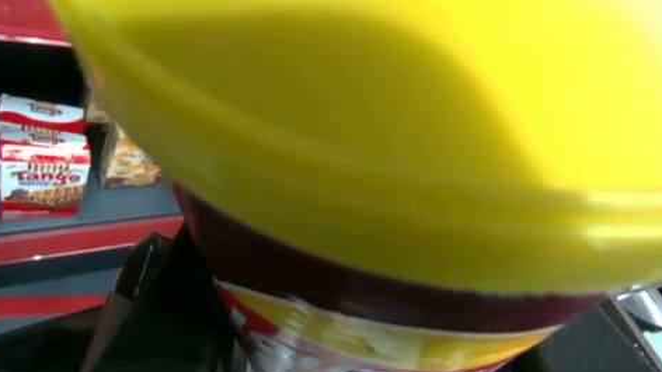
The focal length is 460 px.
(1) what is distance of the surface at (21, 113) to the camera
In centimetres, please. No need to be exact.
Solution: 53 centimeters
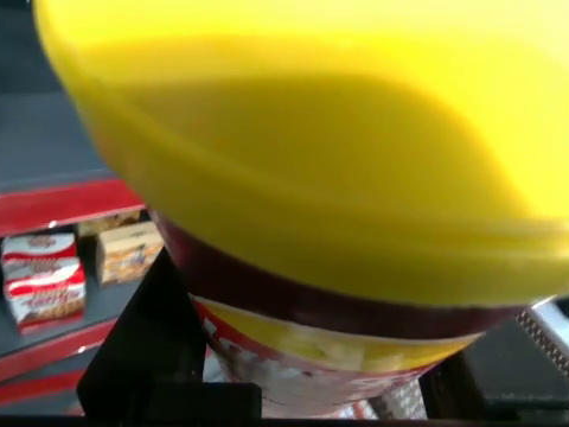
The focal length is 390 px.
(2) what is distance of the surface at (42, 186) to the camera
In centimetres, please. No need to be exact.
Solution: 34 centimeters
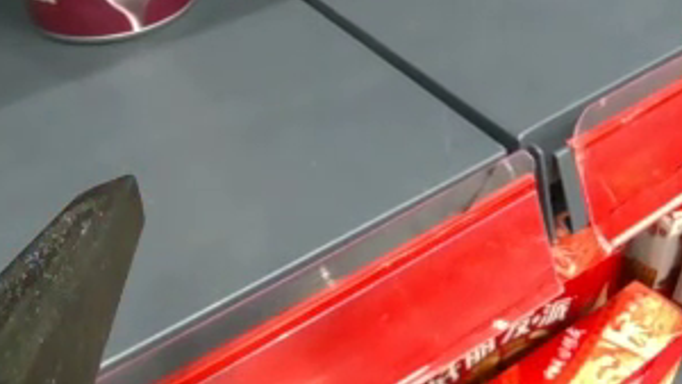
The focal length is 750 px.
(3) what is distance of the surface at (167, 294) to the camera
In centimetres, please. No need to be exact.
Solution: 19 centimeters
